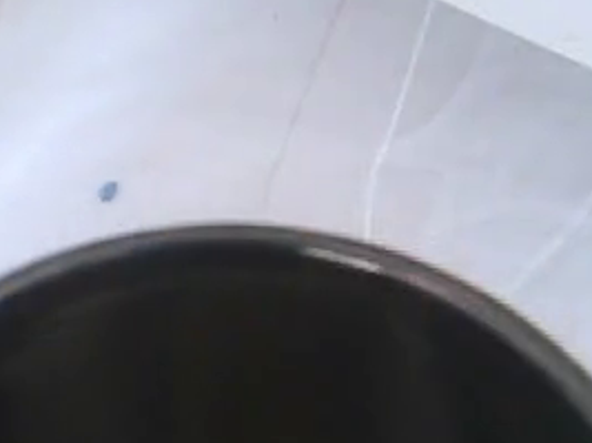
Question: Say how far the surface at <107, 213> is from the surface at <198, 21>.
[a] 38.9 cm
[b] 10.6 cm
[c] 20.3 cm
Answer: b

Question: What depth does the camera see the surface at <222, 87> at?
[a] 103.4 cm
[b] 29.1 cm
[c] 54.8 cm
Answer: c

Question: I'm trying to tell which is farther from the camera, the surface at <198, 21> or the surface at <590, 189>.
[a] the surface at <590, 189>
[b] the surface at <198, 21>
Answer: a

